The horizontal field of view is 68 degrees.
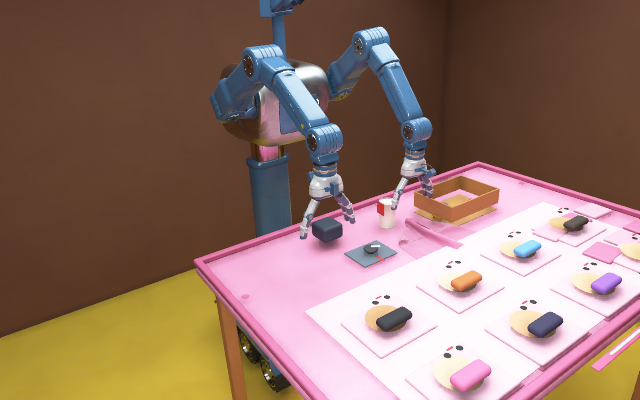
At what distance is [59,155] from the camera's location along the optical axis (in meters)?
2.248

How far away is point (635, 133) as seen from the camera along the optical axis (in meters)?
2.584

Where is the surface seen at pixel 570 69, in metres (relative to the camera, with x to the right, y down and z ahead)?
(1.464, -0.763, 2.780)

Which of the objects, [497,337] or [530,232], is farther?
[530,232]

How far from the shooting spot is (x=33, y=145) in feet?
7.132

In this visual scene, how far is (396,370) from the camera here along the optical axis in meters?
0.999

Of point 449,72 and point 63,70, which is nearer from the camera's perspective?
point 63,70

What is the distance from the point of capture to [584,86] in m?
2.740

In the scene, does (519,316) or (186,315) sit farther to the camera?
(186,315)

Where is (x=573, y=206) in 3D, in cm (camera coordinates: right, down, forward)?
(89.0, 2.3, 167.0)

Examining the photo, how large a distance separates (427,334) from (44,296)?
6.943ft

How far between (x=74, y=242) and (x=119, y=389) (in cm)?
81.5

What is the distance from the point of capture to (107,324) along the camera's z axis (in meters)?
2.412

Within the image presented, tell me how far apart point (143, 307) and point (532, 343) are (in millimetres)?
2061

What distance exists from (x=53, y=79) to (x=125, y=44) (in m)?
0.358

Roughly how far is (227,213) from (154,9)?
117.9 centimetres

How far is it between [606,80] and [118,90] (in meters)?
2.587

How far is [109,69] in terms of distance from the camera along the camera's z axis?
225.3 cm

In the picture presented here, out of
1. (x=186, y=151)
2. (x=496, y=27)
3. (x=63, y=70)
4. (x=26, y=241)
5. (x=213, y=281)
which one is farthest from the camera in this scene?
(x=496, y=27)

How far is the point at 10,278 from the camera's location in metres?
2.297

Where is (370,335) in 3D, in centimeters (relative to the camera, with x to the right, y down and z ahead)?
(11.6, 31.1, 109.1)

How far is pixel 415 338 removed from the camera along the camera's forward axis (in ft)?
3.542

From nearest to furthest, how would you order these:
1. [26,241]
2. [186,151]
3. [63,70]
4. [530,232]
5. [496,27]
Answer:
[530,232], [63,70], [26,241], [186,151], [496,27]
